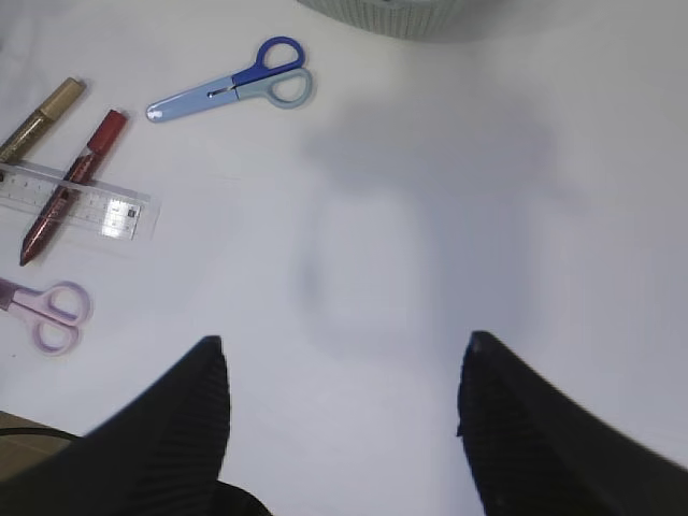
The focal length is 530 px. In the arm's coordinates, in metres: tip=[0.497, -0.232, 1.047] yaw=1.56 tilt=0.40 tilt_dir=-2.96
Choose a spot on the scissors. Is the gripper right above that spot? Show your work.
Scissors: at (34, 306)
Where the gripper would land: (363, 260)
Offset right in the image ≈ -0.241 m
Offset up in the image ≈ -0.034 m
Image right, in the arm's axes = (cos(yaw), sin(yaw)) = (cos(1.56), sin(1.56)) = (0.011, 1.000)
Image up, in the arm's axes = (-sin(yaw), cos(yaw)) = (-1.000, 0.011)
Move = offset right × image right + offset up × image up = -0.241 × (0.011, 1.000) + (-0.034) × (-1.000, 0.011) = (0.031, -0.241) m
Goal = tip + move = (0.497, -0.232) + (0.031, -0.241) = (0.528, -0.473) m
Distance to move = √(0.031² + (-0.241)²) = 0.243 m
Lined up (within 0.02 m)? 0.243 ≥ 0.02, so no
